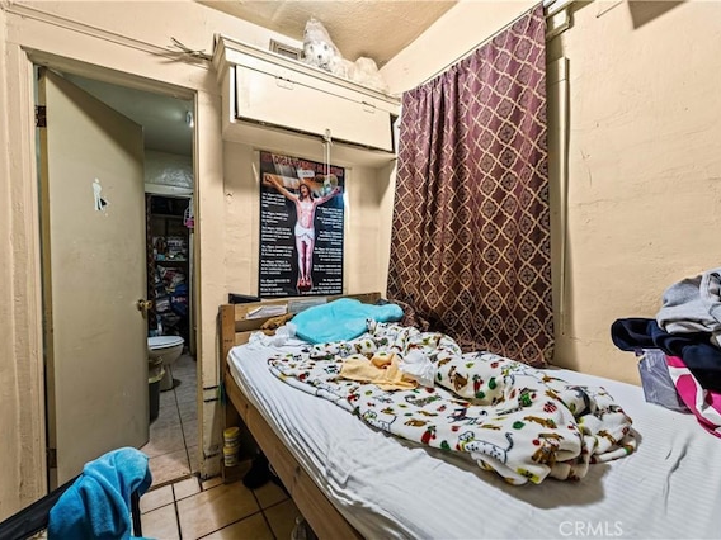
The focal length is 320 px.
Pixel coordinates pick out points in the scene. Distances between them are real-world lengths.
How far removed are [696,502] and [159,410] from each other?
288 cm

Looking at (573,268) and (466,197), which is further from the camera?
(466,197)

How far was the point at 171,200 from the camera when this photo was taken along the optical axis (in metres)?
3.80

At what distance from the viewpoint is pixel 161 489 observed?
1.63m

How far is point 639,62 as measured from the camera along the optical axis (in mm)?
1068

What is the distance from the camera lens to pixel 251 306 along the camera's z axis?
5.74 ft

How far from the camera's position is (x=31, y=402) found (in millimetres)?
1390

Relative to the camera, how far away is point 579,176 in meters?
1.23

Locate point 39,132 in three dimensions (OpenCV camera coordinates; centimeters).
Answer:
(-143, -61, 145)

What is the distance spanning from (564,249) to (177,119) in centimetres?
306

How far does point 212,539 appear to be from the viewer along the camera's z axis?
1314mm

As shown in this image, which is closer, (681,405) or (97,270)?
(681,405)

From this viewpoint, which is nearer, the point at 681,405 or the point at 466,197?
the point at 681,405

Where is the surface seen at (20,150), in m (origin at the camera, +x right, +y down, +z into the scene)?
(-1.41, -0.50, 1.36)

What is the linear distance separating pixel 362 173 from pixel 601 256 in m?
1.49

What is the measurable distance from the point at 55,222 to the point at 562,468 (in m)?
2.07

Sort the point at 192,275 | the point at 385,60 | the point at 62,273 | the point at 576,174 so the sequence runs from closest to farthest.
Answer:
the point at 576,174
the point at 62,273
the point at 385,60
the point at 192,275

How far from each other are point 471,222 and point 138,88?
178 cm

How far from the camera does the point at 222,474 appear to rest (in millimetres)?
1703

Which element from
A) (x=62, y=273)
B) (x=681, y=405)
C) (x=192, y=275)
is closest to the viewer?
(x=681, y=405)

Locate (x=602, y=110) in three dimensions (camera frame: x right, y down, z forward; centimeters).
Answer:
(90, -59, 116)

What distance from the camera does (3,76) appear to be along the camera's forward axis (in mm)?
1296

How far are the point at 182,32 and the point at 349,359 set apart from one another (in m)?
1.82
